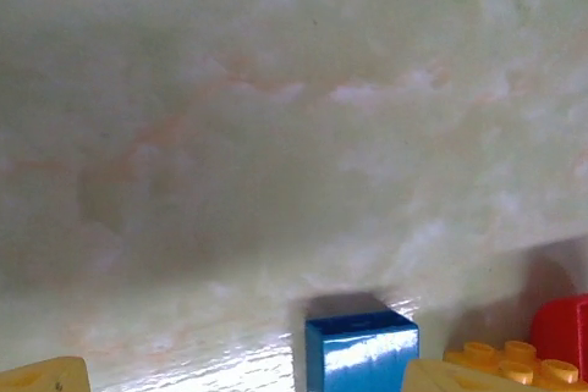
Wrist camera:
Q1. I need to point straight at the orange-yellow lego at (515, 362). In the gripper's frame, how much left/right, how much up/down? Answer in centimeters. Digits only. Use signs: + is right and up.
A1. [+8.7, -4.7]

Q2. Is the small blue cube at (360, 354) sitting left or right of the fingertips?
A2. right

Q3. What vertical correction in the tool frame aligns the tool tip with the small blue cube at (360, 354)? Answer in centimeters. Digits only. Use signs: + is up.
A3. -3.8

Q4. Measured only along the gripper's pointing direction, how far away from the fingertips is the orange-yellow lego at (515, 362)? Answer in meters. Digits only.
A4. 0.042

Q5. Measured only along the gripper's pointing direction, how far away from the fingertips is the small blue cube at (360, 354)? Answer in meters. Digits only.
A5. 0.035

